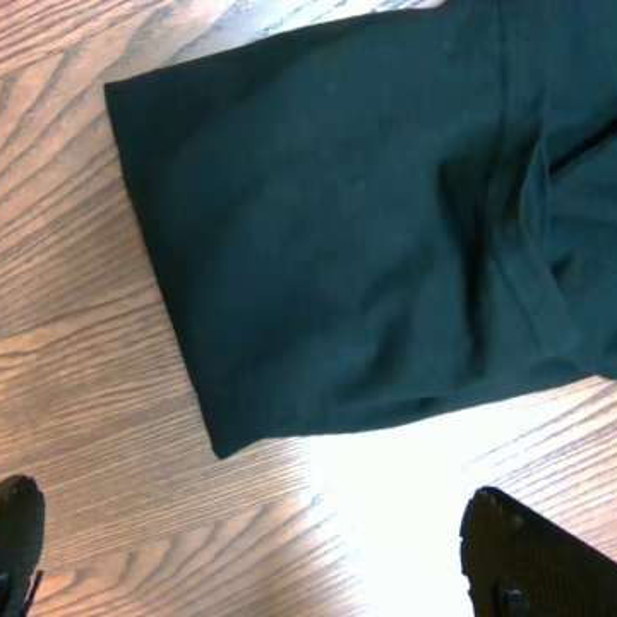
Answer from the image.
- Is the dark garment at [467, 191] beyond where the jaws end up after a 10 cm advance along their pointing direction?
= Yes
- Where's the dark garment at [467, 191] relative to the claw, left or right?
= right
